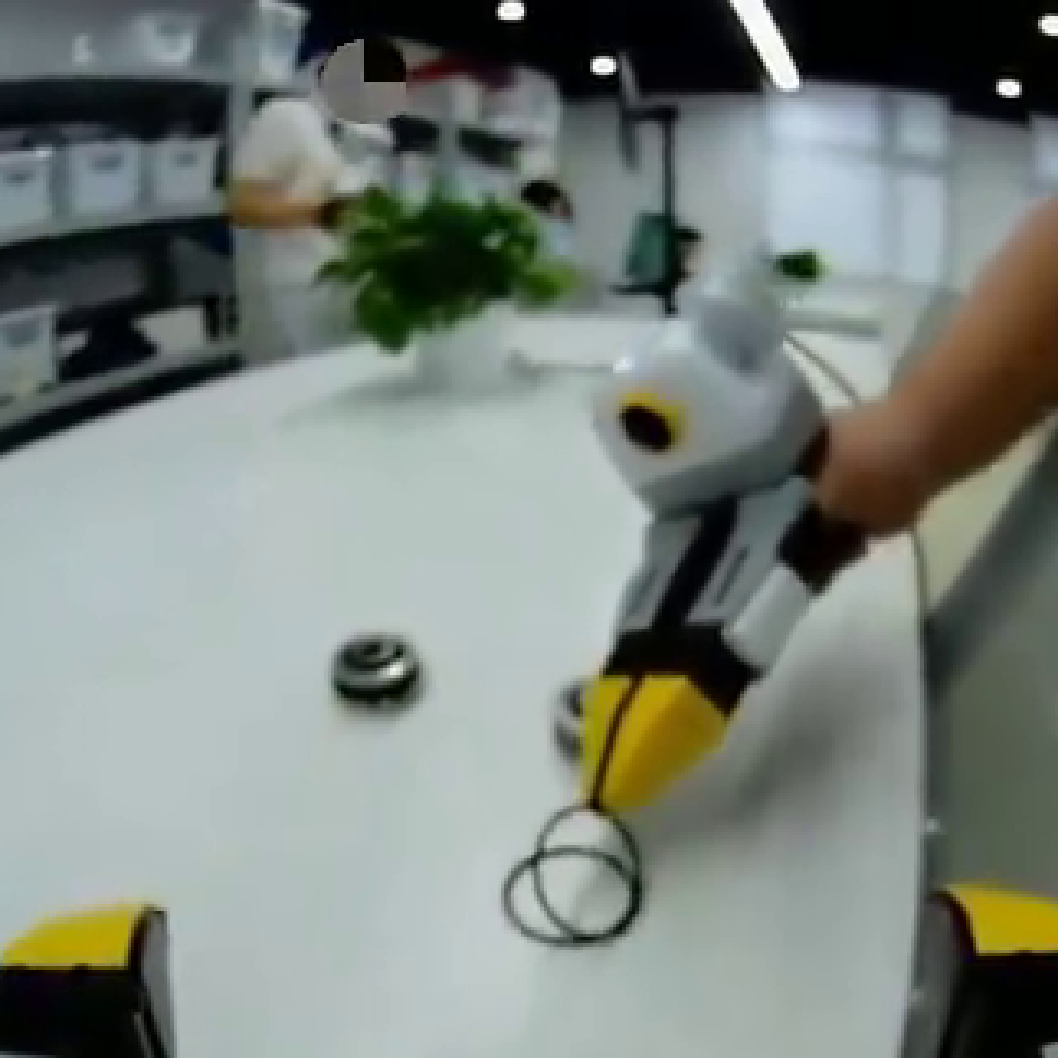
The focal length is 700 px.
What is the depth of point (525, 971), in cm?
19.1
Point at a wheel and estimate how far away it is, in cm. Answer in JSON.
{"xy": [375, 663], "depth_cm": 31.0}
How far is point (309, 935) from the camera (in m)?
0.200
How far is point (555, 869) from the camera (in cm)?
22.9
